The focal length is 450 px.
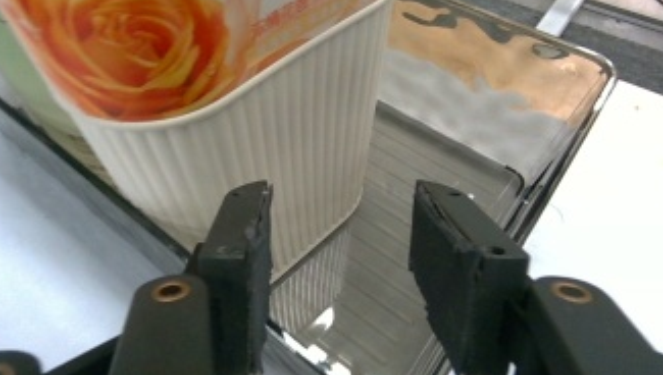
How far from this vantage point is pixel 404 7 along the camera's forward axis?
0.21 m

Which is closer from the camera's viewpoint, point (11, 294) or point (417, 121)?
point (11, 294)

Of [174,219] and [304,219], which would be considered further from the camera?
[304,219]

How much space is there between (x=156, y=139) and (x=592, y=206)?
21.1 cm

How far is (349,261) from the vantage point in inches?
8.02

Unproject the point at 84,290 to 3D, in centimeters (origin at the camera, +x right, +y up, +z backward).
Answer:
(-11.1, -4.6, -19.2)

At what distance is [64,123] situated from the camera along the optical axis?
149mm

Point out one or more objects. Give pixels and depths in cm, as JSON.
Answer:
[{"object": "tray", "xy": [502, 78], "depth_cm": 20.2}]

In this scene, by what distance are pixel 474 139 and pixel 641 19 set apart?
4.756 ft

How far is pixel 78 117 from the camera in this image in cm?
9.5

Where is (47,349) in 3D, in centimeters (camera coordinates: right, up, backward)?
(-11.9, -6.8, -17.7)

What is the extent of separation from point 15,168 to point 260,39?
0.20 m

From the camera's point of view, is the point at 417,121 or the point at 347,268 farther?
the point at 417,121

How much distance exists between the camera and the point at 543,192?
13.8cm

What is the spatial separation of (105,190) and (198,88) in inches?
2.48

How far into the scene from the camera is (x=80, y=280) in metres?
0.19

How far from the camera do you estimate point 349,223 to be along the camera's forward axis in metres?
0.21

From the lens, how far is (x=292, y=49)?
107mm
